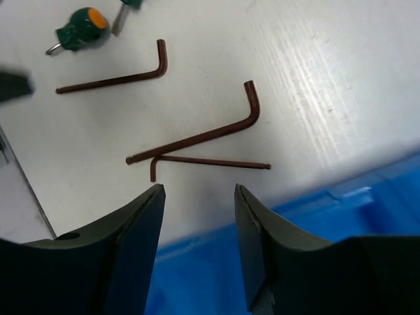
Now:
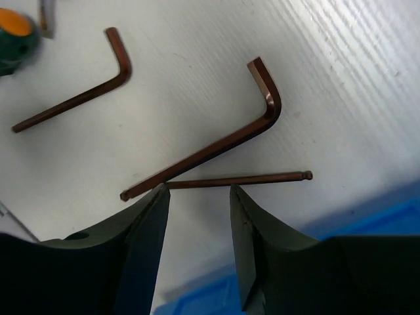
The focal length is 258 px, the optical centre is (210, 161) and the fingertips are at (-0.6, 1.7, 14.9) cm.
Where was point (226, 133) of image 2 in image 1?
[219, 126]
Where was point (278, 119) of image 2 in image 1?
[255, 123]
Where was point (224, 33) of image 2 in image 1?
[234, 61]
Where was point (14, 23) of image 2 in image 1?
[97, 19]
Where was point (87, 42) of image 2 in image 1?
[141, 44]
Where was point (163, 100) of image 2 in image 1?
[181, 95]
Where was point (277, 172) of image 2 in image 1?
[247, 161]
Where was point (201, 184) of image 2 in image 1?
[190, 161]
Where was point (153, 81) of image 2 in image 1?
[179, 80]
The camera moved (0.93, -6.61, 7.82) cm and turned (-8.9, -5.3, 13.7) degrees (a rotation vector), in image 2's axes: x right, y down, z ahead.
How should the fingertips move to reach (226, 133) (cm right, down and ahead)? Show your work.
Same point in image 1: (219, 126)
Lens distortion: small
Corrected for the turn = (219, 126) rotated by (8.9, 5.3, -13.7) degrees = (230, 80)
Parallax in y = 80 - 133 = -53 px
Pixels from centre = 80 - 161 = -81 px
Depth = (focal length * move down - pixels from centre * move ahead) / parallax = (258 * (-6.61) - (-81) * 7.82) / (-53) = (-1705.38 - (-633.42)) / (-53) = -1071.96 / (-53) = 20.2 cm
Right of the camera = (x - centre x) * depth / focal length = (226 - 210) * 20.2 / 258 = 1.3 cm
Down from the camera = (y - centre y) * depth / focal length = (133 - 161) * 20.2 / 258 = -2.2 cm
From the fingertips = (right, down, depth) - fingertips = (1.3, -2.2, 20.2) - (-0.6, 1.7, 14.9) = (1.9, -3.9, 5.3) cm
Would closing now pinch that exact spot? no
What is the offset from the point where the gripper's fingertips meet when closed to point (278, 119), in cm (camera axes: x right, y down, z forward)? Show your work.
Same point in image 1: (255, 123)
Lens distortion: small
Corrected for the turn = (255, 123) rotated by (8.9, 5.3, -13.7) degrees = (266, 67)
Parallax in y = 67 - 119 = -52 px
Pixels from centre = 67 - 161 = -94 px
Depth = (focal length * move down - pixels from centre * move ahead) / parallax = (258 * (-6.61) - (-94) * 7.82) / (-52) = (-1705.38 - (-735.08)) / (-52) = -970.3 / (-52) = 18.7 cm
Right of the camera = (x - centre x) * depth / focal length = (278 - 210) * 18.7 / 258 = 4.9 cm
Down from the camera = (y - centre y) * depth / focal length = (119 - 161) * 18.7 / 258 = -3.0 cm
From the fingertips = (right, down, depth) - fingertips = (4.9, -3.0, 18.7) - (-0.6, 1.7, 14.9) = (5.5, -4.7, 3.8) cm
Would closing now pinch that exact spot? no
